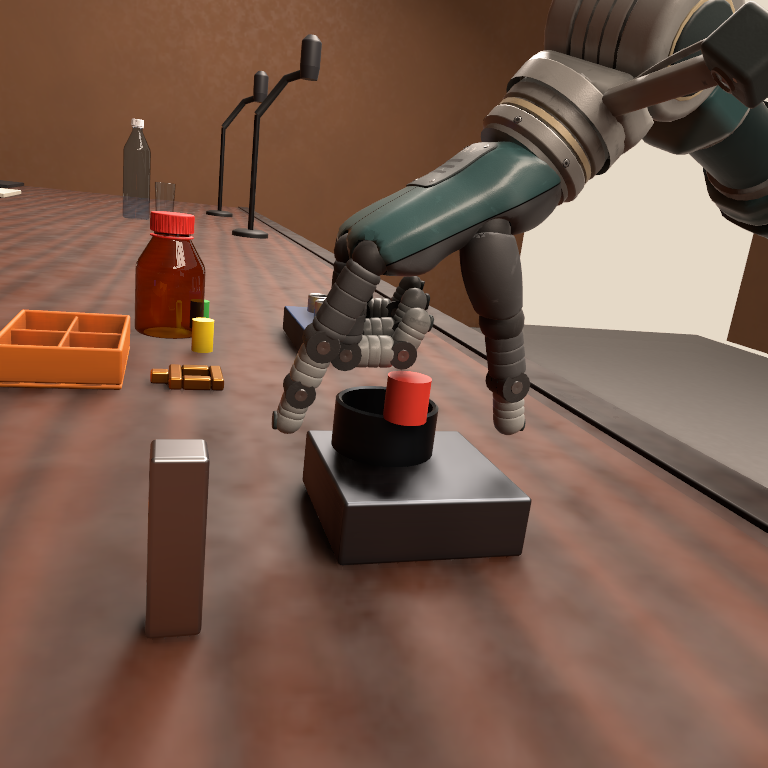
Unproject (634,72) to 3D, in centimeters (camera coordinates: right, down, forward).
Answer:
(11.4, -14.2, 31.7)

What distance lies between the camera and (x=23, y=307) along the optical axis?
0.76 m

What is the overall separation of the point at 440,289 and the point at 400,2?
1896 millimetres

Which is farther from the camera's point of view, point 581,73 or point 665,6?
point 581,73

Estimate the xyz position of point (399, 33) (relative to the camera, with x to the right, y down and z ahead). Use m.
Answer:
(0.101, -2.276, 4.509)

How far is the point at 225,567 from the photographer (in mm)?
307

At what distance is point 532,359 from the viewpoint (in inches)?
173.71

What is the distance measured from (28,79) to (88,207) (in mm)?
2331

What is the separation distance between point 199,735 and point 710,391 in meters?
4.38

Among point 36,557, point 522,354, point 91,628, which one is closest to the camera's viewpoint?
point 91,628

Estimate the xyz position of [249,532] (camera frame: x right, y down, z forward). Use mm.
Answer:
(-66, 73, 340)

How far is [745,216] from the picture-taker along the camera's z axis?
484 millimetres

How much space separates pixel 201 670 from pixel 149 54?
181.38 inches

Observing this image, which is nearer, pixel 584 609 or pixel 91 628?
pixel 91 628

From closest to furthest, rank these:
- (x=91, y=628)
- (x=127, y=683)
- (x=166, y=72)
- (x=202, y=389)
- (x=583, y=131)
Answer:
(x=127, y=683) → (x=91, y=628) → (x=583, y=131) → (x=202, y=389) → (x=166, y=72)

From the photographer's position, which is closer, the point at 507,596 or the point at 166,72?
the point at 507,596

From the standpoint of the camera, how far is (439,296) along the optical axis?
5.12 metres

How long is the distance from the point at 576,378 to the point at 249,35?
9.442ft

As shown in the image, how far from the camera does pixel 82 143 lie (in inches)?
164.33

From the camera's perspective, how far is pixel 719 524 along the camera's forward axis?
0.41 m

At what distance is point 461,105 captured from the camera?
15.618ft

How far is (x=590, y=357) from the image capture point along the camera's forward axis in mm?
4684

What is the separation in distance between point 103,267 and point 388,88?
3945 mm
